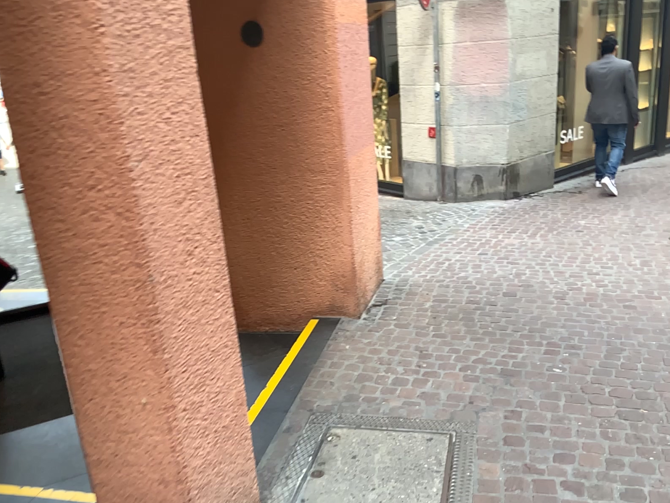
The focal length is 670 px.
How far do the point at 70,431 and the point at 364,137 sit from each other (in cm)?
243

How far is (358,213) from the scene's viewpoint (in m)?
4.24

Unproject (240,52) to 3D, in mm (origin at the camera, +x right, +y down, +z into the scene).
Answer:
(-544, -1154, 3943)

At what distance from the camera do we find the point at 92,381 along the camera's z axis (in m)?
1.82

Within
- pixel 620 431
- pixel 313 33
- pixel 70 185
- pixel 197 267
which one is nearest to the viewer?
pixel 70 185

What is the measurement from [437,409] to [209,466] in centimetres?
138

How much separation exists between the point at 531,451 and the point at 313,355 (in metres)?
1.41

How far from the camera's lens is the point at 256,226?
4.27m

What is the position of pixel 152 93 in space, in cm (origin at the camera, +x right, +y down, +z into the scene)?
(-44, -38, 166)

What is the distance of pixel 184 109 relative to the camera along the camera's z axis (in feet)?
5.98

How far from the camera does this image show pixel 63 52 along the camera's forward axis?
1548 mm

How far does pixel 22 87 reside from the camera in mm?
1607

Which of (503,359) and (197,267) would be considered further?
(503,359)

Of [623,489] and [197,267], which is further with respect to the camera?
[623,489]

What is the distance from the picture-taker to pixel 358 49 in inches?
161

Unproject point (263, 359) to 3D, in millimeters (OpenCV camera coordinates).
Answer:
(-426, 642, 3985)

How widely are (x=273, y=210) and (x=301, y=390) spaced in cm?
132

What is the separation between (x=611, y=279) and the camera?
15.7 ft

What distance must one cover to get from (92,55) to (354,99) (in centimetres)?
270

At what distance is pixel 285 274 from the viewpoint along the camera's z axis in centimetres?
433

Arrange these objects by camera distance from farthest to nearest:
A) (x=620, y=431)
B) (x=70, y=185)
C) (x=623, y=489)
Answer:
(x=620, y=431)
(x=623, y=489)
(x=70, y=185)

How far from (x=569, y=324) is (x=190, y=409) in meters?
2.82

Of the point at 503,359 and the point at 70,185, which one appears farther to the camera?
the point at 503,359
